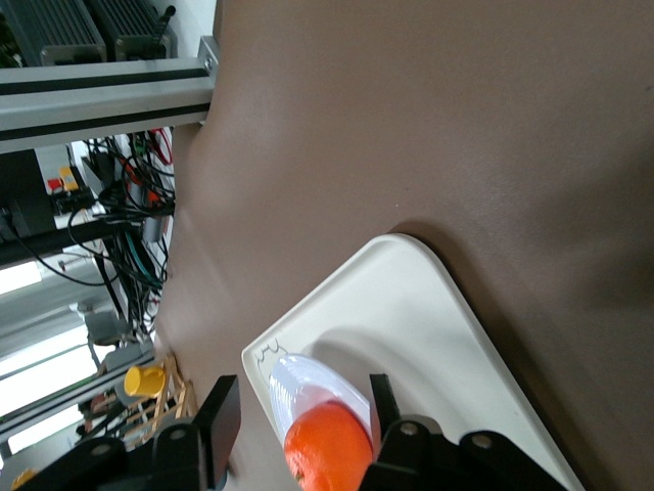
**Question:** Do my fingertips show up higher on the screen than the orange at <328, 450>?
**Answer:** Yes.

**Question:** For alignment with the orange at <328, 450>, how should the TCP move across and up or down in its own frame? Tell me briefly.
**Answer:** Translate 1.1 cm right and 11.6 cm down.

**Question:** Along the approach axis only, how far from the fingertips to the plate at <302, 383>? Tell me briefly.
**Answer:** Close to 20.7 cm.

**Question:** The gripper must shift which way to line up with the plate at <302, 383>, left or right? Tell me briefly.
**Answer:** Going by the photo, left.

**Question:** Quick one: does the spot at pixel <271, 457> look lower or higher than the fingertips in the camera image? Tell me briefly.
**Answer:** In the camera image, the spot at pixel <271, 457> appears lower than the fingertips.

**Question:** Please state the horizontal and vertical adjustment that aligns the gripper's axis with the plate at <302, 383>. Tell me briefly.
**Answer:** Go 1.3 cm left and 9.5 cm down.

